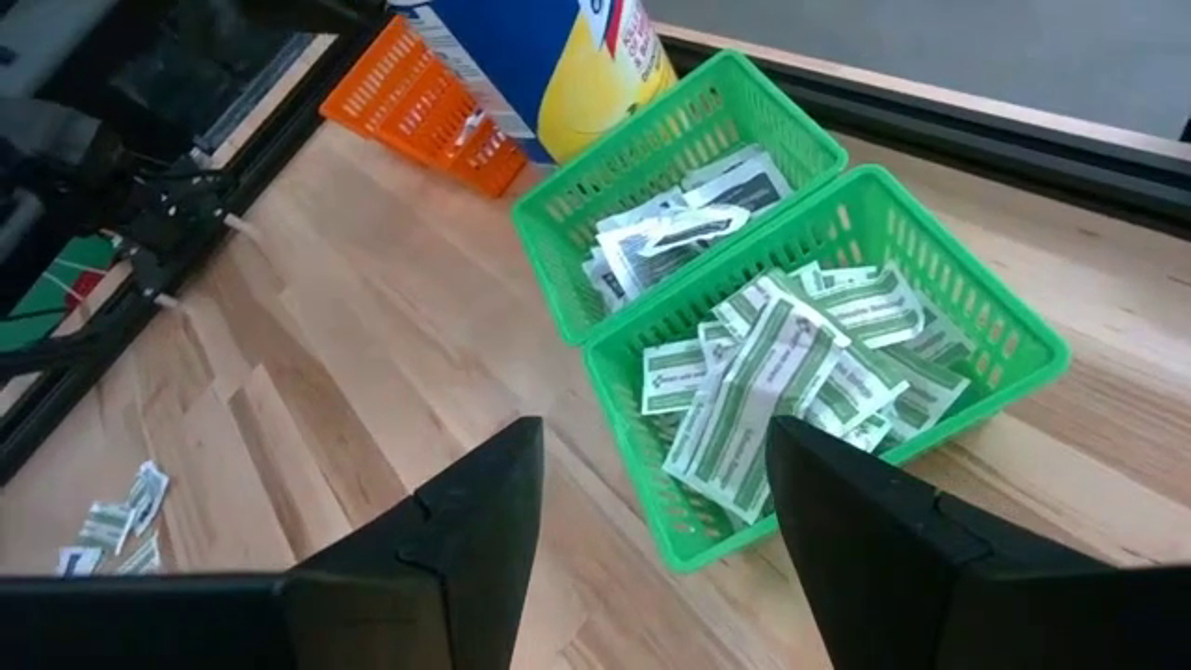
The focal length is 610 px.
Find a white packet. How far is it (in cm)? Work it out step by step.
Position in the image: (704, 224)
Edge pixels: (650, 237), (748, 212)
Span in the image = √((748 - 650)² + (237 - 212)²) = 101 px
Actual span ≈ 4.9 cm
Distance from the camera = focal length × actual span / span in the image = 610 × 4.9 / 101 = 29.6 cm
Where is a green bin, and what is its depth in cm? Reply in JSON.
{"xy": [862, 224], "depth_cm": 26.9}
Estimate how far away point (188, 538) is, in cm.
44.5
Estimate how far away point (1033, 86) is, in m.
1.201
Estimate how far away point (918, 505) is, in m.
0.070
